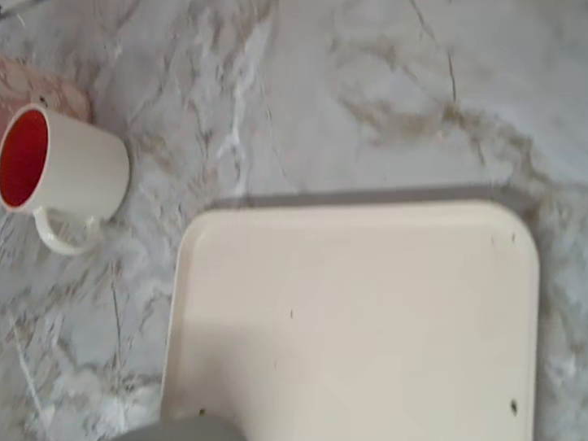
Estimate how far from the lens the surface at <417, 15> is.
36 cm

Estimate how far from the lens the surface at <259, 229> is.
40 cm

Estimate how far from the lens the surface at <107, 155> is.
49 cm

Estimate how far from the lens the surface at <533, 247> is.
28 cm

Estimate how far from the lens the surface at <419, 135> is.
34 cm

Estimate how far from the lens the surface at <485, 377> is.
29 cm

